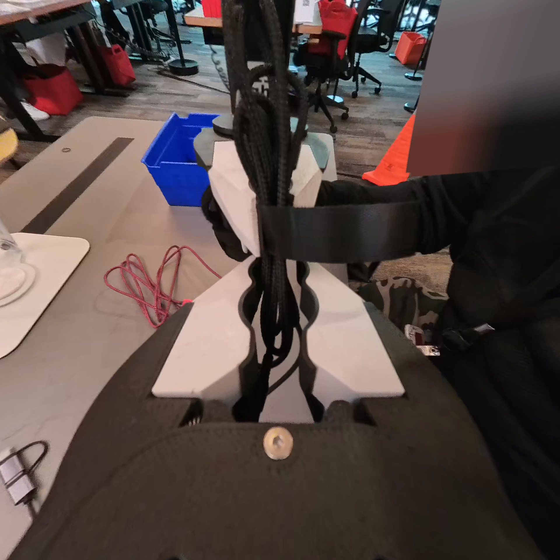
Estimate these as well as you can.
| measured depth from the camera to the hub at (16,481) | 24 cm. |
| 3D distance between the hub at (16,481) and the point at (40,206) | 49 cm. |
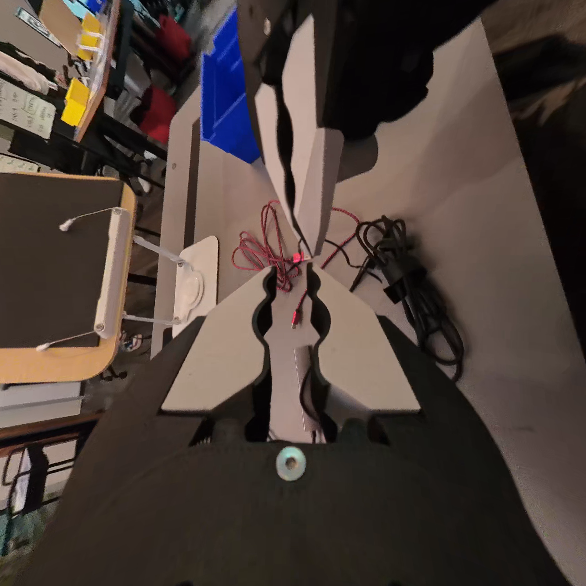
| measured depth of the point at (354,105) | 12 cm. |
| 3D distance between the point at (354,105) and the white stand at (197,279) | 48 cm. |
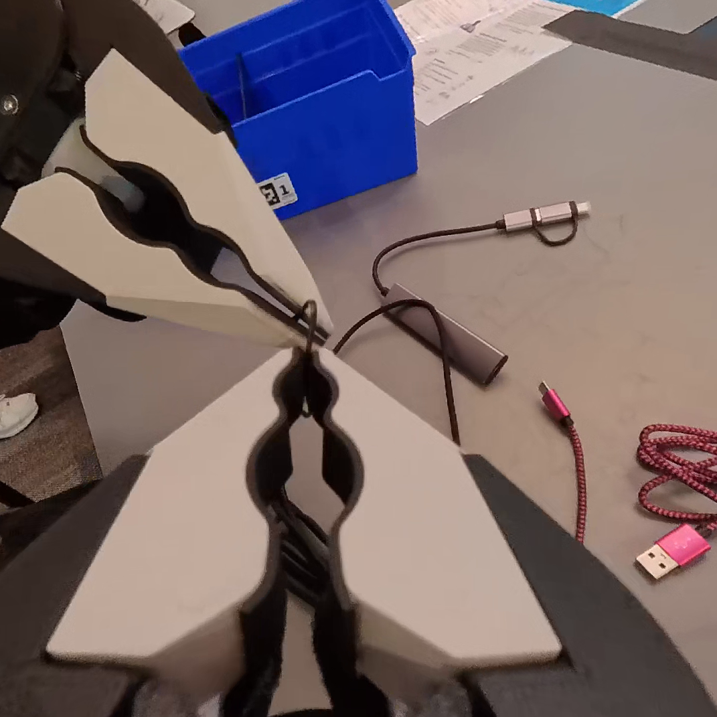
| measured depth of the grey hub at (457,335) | 36 cm. |
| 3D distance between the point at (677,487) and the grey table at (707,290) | 14 cm. |
